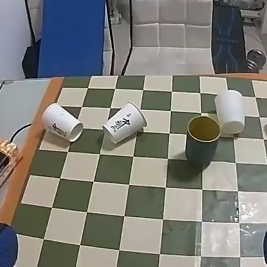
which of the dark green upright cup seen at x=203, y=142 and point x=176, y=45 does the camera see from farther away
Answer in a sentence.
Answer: Point x=176, y=45 is further away.
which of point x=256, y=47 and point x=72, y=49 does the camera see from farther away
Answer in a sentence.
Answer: Point x=256, y=47 is further away.
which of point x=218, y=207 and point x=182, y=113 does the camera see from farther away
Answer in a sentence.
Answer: Point x=182, y=113 is further away.
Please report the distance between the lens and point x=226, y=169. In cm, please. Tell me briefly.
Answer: Approximately 66.5 cm.
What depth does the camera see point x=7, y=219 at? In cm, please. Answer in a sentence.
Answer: The depth is 61.6 cm.
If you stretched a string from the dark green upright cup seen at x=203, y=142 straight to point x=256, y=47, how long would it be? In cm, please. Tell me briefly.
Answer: Roughly 190.8 cm.
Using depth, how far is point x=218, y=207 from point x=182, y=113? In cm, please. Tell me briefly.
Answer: ~27.8 cm
